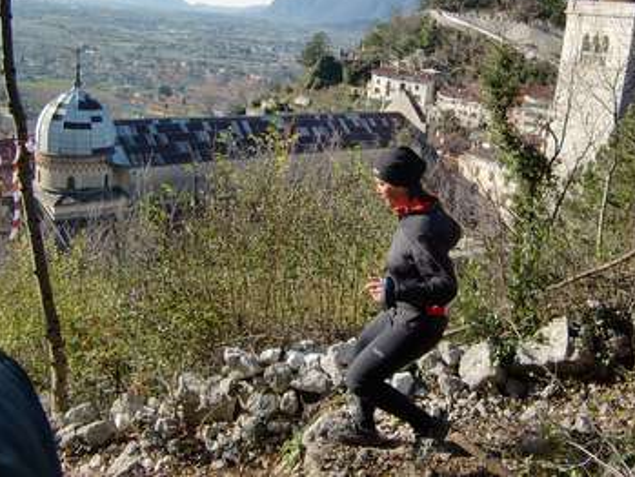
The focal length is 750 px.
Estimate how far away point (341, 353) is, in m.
4.018
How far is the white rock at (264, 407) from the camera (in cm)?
459.8
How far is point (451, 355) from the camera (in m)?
4.898
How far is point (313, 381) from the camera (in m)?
4.691
